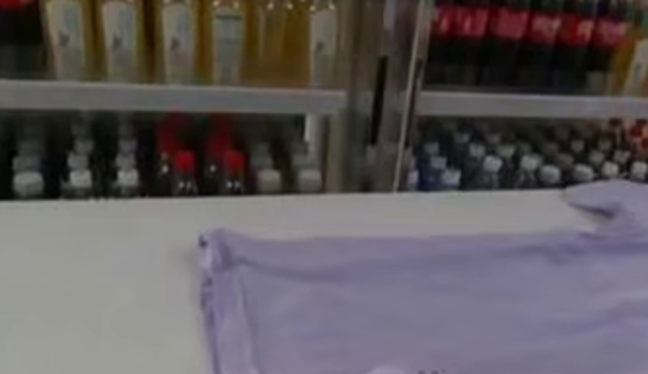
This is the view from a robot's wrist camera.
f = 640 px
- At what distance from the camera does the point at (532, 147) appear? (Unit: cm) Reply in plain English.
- Looking through the camera, the point at (532, 147) is about 137.4 centimetres away.
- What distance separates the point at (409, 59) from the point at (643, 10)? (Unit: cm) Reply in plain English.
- From the point at (409, 59) to the point at (643, 10) it is 52.0 centimetres.
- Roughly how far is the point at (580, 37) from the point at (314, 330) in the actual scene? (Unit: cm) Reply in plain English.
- The segment joining the point at (580, 37) and the point at (314, 330) has a length of 95.6 centimetres.
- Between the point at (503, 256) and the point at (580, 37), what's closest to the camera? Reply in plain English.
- Looking at the point at (503, 256) and the point at (580, 37), what sits nearer the lens is the point at (503, 256).
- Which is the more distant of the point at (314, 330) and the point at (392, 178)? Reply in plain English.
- Seen from the camera, of the point at (314, 330) and the point at (392, 178) the further one is the point at (392, 178).
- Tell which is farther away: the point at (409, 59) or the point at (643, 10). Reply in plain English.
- Measured from the camera, the farther of the point at (409, 59) and the point at (643, 10) is the point at (643, 10).
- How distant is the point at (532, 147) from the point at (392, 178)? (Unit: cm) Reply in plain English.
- As the crow flies, the point at (392, 178) to the point at (532, 147) is 49.4 centimetres.
